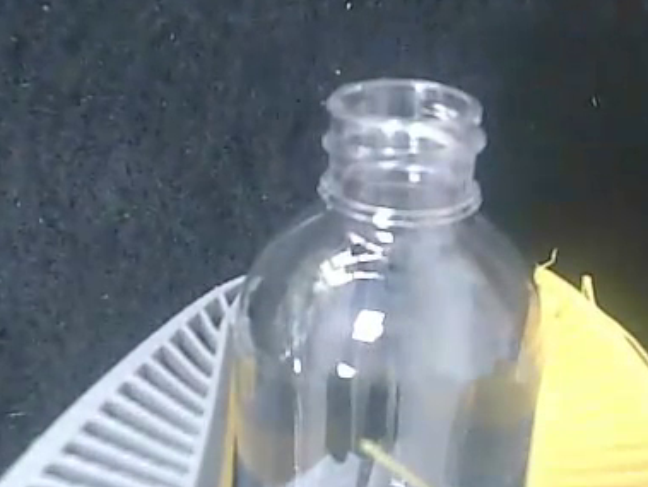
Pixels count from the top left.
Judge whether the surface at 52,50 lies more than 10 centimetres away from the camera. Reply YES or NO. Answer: YES
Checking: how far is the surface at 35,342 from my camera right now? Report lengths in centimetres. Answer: 17.0 centimetres
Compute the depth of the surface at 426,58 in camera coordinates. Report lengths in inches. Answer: 6.0 inches
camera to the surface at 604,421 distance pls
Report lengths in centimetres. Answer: 9.6 centimetres
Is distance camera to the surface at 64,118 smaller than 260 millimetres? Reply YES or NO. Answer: YES
